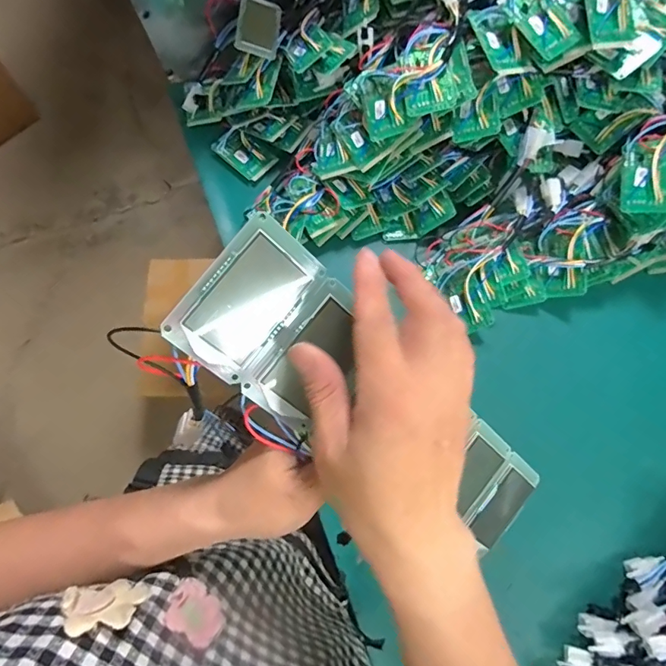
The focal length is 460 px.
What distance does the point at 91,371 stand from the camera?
4.876 ft

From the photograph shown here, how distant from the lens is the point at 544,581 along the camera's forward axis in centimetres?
48.9

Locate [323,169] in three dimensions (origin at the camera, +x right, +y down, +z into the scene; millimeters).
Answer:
(-12, -195, 541)

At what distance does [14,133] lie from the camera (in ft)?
5.063

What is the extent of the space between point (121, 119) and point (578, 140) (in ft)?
4.876

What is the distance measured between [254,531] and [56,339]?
4.911ft

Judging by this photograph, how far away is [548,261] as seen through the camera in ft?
1.753

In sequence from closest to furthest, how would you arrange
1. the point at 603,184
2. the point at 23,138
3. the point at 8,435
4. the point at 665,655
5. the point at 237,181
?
the point at 665,655 → the point at 603,184 → the point at 237,181 → the point at 8,435 → the point at 23,138

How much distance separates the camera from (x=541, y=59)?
0.462 m

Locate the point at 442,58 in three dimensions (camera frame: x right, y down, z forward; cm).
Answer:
(11.1, -27.9, 46.1)

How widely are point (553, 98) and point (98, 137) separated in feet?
4.948

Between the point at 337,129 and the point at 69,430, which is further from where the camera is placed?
the point at 69,430

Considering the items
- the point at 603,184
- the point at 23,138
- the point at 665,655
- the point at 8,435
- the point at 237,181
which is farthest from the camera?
the point at 23,138

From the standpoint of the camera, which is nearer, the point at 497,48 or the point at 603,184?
the point at 497,48

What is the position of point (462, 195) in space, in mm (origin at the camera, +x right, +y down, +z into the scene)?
(157, -167, 554)

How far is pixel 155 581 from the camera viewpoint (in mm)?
269

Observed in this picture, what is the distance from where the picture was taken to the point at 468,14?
47.7cm

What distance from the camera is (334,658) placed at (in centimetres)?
32.9

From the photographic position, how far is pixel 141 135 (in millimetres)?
1472

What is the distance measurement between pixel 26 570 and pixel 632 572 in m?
0.537

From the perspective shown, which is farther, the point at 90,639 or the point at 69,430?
the point at 69,430

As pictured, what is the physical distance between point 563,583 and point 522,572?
0.038 metres

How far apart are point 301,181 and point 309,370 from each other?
0.408 metres
